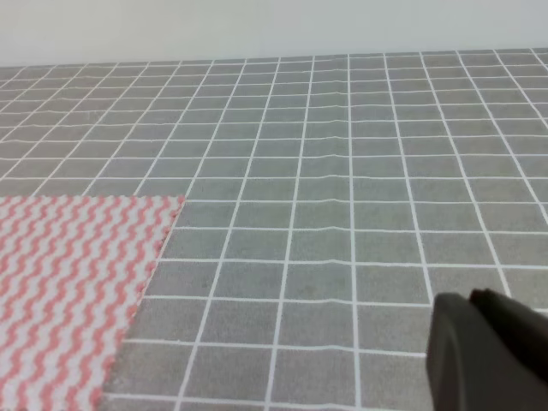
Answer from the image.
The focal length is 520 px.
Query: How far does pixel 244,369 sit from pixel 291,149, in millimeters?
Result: 256 mm
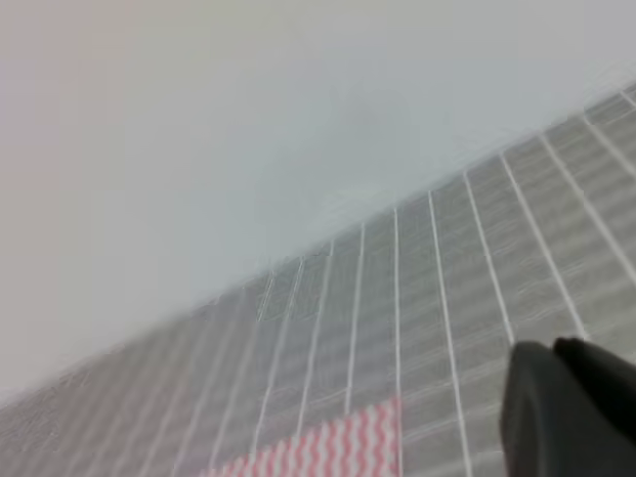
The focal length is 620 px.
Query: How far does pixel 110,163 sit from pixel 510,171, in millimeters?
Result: 459 mm
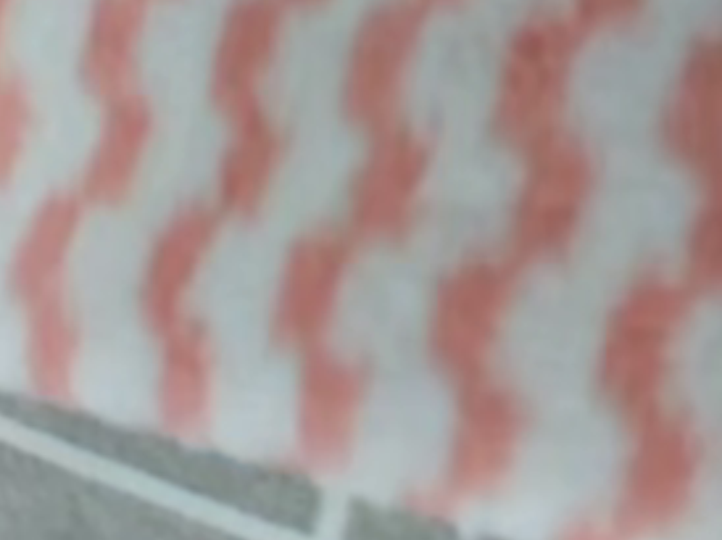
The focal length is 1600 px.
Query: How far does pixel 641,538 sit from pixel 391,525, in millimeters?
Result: 29 mm
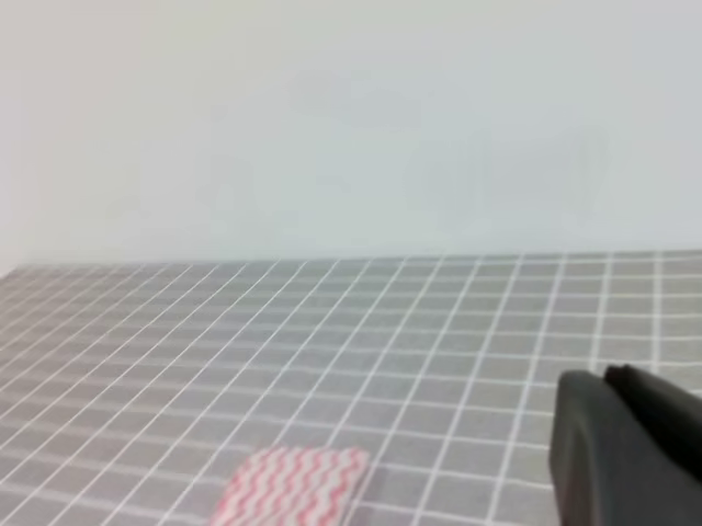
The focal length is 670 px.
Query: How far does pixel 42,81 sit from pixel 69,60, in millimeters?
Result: 54 mm
